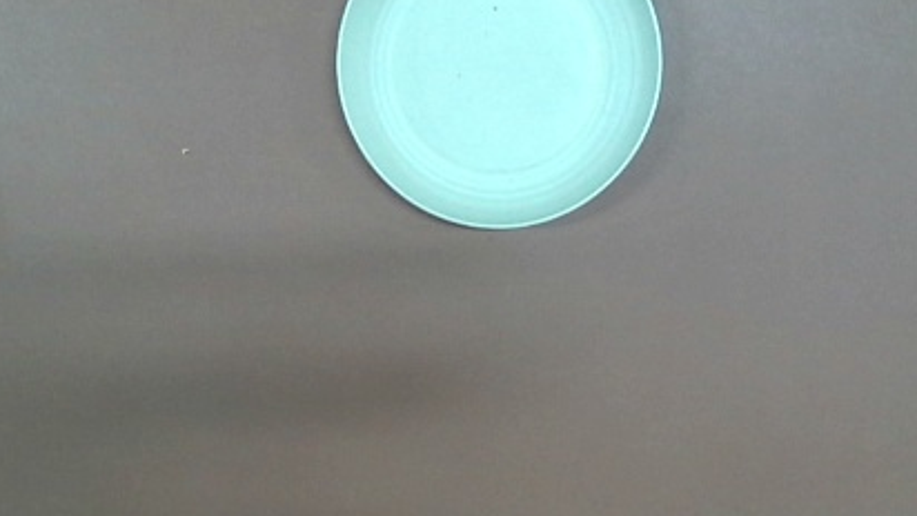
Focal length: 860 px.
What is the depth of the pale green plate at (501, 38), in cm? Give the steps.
Actual size: about 22.5 cm
Edges: (337, 62), (659, 62)
Size in pixels = 659 - 337 = 322 px
Depth = focal length * actual size / size in pixels = 860 * 22.5 / 322 = 60.1 cm
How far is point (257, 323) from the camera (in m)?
0.656
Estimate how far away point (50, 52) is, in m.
0.627
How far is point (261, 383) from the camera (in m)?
0.664
